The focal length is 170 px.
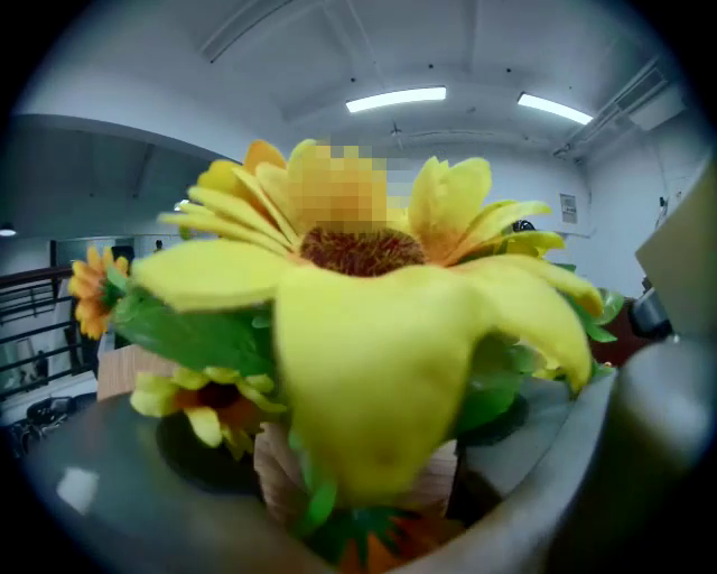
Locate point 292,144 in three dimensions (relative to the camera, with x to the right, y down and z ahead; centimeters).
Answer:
(-110.0, -233.7, 223.7)

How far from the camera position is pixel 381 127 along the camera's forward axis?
7.467 feet

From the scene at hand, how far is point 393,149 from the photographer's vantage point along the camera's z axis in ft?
8.640

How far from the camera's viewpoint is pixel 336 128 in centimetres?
234.3

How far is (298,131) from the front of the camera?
2276 mm

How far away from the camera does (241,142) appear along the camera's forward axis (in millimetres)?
1440

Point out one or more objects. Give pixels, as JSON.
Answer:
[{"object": "pot", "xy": [431, 483]}]

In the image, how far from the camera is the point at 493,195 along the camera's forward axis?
88.97 inches

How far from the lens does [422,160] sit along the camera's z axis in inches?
99.49

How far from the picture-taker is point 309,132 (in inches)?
94.76
